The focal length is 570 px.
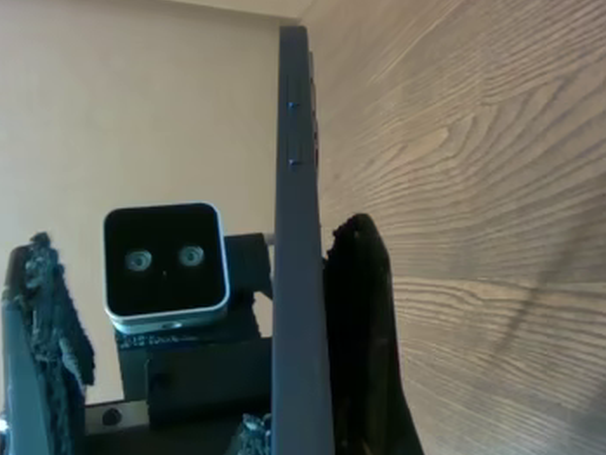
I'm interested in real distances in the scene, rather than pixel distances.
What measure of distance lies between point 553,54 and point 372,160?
0.269 m

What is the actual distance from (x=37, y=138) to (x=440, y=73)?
0.601m

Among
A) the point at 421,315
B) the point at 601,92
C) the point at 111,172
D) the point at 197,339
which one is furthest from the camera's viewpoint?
the point at 111,172

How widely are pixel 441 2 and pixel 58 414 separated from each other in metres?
0.448

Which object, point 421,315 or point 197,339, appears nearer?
point 197,339

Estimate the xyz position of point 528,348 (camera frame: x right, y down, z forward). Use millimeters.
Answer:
(146, 78, 356)

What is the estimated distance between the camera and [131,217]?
0.207 meters

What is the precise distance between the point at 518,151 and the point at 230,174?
58.8cm

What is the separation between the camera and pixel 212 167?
35.05 inches

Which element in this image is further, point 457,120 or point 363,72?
point 363,72

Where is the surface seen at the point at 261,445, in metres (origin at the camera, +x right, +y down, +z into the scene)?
(-0.006, 0.029, 0.075)

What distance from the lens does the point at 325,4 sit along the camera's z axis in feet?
2.423

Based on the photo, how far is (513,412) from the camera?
14.52 inches

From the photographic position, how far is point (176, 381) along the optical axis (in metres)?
0.166

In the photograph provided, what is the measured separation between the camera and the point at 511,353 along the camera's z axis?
0.372 m

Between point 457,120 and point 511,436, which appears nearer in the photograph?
point 511,436

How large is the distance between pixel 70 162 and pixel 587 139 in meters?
0.717

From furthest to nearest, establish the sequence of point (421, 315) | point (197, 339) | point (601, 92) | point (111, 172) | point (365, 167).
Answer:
point (111, 172) > point (365, 167) > point (421, 315) > point (601, 92) > point (197, 339)

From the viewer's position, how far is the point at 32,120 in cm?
81.1

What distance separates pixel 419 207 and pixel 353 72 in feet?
0.741

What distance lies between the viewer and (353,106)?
2.128ft

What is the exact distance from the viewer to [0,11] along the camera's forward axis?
79.5cm

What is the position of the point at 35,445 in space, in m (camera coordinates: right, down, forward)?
(-0.050, 0.041, 0.104)
